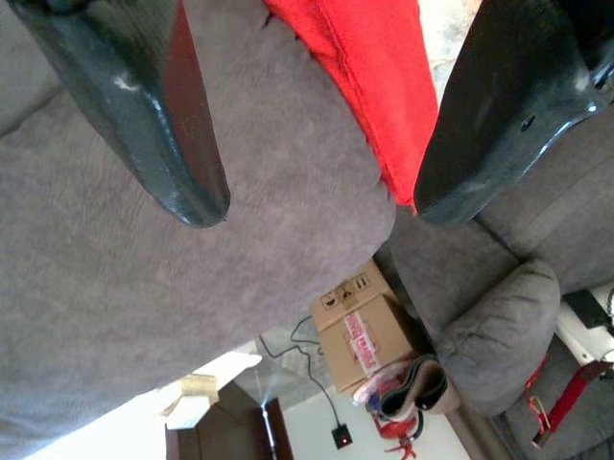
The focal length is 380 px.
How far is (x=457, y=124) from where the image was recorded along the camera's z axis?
0.259 feet

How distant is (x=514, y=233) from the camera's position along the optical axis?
0.824 meters

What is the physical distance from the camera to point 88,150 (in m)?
0.253

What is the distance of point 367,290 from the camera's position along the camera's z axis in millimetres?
1089

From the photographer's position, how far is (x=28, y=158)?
0.262 m

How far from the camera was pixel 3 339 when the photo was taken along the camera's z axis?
298mm

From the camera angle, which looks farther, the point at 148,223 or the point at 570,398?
the point at 570,398

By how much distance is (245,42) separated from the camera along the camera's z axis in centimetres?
25.0

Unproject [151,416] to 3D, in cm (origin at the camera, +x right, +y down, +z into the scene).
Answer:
(-35.7, 42.1, 84.4)

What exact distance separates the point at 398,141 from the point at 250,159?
0.144 metres

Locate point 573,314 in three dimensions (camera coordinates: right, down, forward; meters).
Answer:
(0.668, 0.221, 0.962)

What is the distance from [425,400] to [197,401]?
20.53 inches

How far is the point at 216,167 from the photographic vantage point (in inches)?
3.58

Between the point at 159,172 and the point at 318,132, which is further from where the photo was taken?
the point at 318,132

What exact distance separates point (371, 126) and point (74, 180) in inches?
9.05

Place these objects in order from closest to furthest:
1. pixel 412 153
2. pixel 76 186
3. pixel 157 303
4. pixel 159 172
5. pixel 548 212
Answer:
1. pixel 159 172
2. pixel 76 186
3. pixel 157 303
4. pixel 412 153
5. pixel 548 212

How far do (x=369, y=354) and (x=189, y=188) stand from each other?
1.008m

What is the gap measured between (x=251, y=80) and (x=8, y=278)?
0.230 meters

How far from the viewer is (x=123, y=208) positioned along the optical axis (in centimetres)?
26.0

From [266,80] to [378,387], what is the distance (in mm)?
893

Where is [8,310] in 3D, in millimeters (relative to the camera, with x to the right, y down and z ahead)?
(-231, 63, 287)

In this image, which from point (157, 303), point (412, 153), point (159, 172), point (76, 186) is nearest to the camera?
point (159, 172)
